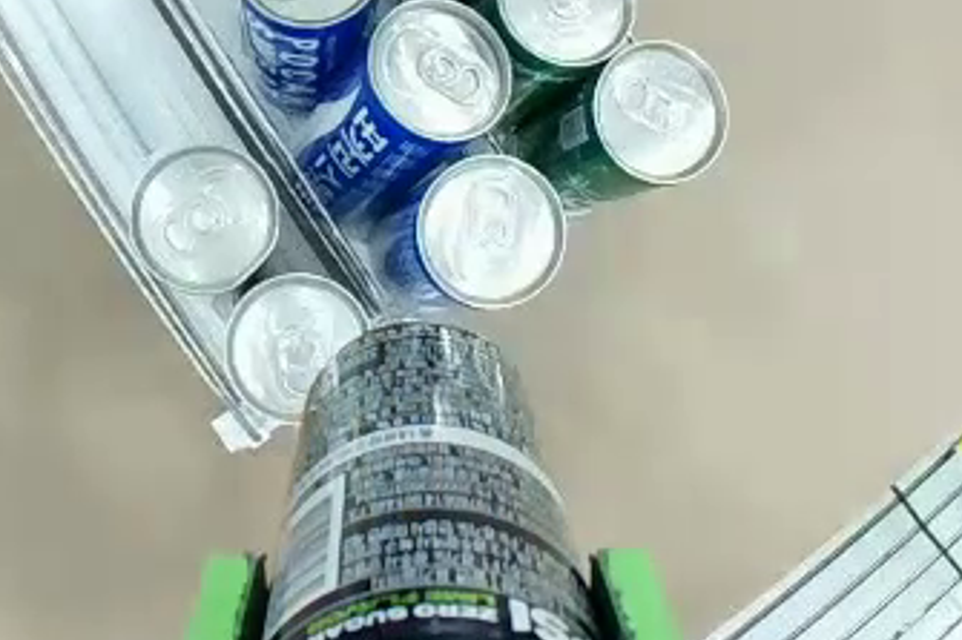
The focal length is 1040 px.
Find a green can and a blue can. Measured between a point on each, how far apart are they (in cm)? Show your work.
Green can: pixel (644, 127), depth: about 35.5 cm
Blue can: pixel (435, 93), depth: about 34.1 cm
Gap in the image plane: about 7.4 cm
Depth gap = 35.5 - 34.1 = 1.4 cm
Total distance = sqrt(gap in the image plane^2 + depth gap^2) = sqrt(7.4^2 + 1.4^2) = 7.5 cm
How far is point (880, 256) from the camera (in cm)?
52.7
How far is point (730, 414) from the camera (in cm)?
50.9
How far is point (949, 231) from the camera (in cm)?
53.6
